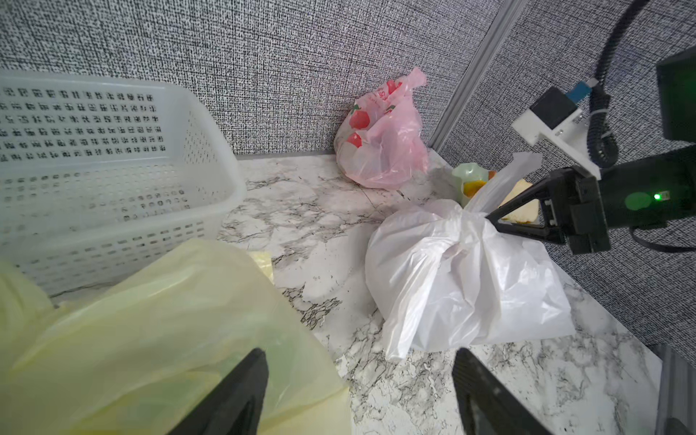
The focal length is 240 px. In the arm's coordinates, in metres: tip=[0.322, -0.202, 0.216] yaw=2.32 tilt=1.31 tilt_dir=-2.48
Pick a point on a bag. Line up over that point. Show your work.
Bag: at (378, 144)
Going straight down, the gripper lands: below the image
Error right in the image: about 0.080 m
Error up in the image: about 0.412 m
Image right, in the arm's axes = (cos(yaw), sin(yaw)) = (cos(2.32), sin(2.32)) = (-0.681, 0.732)
Image up, in the arm's axes = (-sin(yaw), cos(yaw)) = (-0.732, -0.681)
Move = error right * image right + error up * image up = 0.080 * (-0.681, 0.732) + 0.412 * (-0.732, -0.681) = (-0.356, -0.222) m
Goal = tip + move = (0.322, -0.202) + (-0.356, -0.222) = (-0.034, -0.424) m
Length of the move = sqrt((-0.356)^2 + (-0.222)^2) = 0.420 m
Lined up before the move (within 0.02 m)? 0.420 >= 0.02, so no
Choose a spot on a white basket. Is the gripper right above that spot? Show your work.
White basket: at (121, 180)
Going straight down, the gripper lands: below the image
Error right in the image: about -0.285 m
Error up in the image: about 0.253 m
Image right, in the arm's axes = (cos(yaw), sin(yaw)) = (cos(2.32), sin(2.32)) = (-0.681, 0.732)
Image up, in the arm's axes = (-sin(yaw), cos(yaw)) = (-0.732, -0.681)
Move = error right * image right + error up * image up = -0.285 * (-0.681, 0.732) + 0.253 * (-0.732, -0.681) = (0.009, -0.381) m
Goal = tip + move = (0.322, -0.202) + (0.009, -0.381) = (0.331, -0.583) m
Length of the move = sqrt(0.009^2 + (-0.381)^2) = 0.381 m
Lined up (within 0.02 m)? 0.381 >= 0.02, so no
